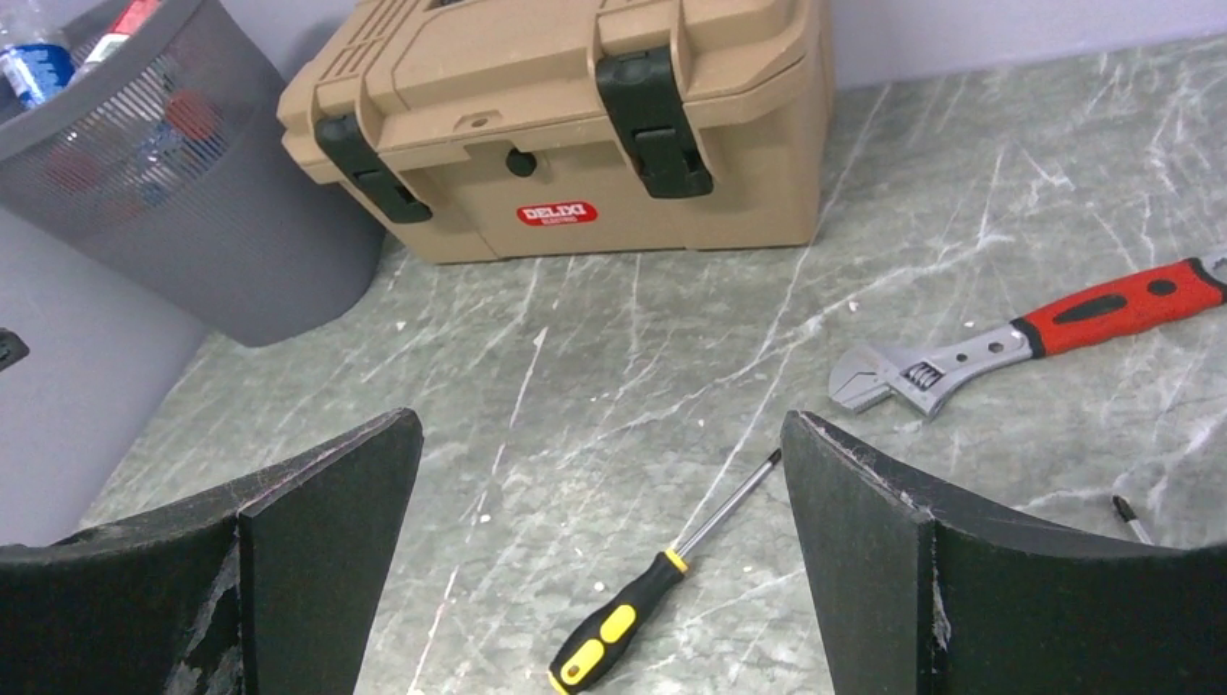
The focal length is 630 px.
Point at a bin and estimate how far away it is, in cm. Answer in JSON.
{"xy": [151, 174], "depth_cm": 52.2}
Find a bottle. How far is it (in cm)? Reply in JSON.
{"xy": [36, 58], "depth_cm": 58.0}
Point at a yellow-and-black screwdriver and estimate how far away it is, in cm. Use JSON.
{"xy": [593, 647], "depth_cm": 36.1}
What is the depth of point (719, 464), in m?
0.43
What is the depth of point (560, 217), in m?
0.54
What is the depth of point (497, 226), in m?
0.58
